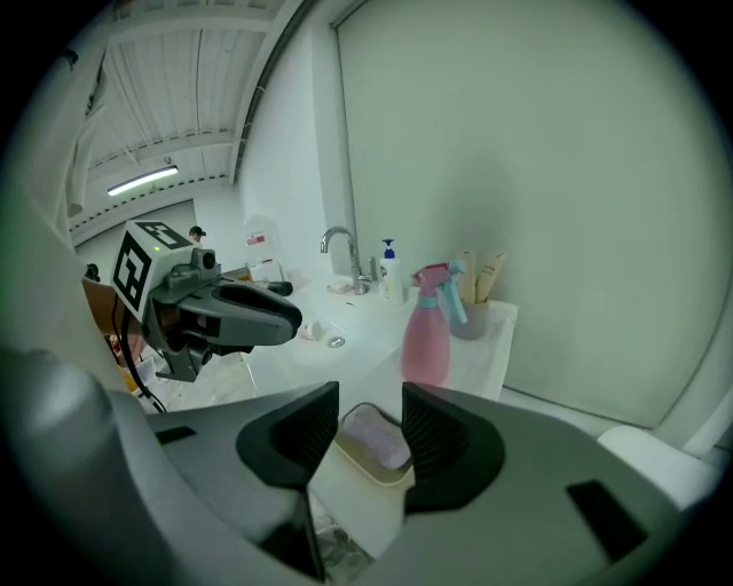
> Note to self: check how much farther the surface at column 347, row 232 is from the camera than the surface at column 362, row 426. In centimeters, please.
38.8 centimeters
> From the camera's point of view, is the soap @ column 375, row 437 more than 9 centimeters away?
Yes
> Is the surface at column 367, row 234 at less than 120 centimeters from the camera?
Yes
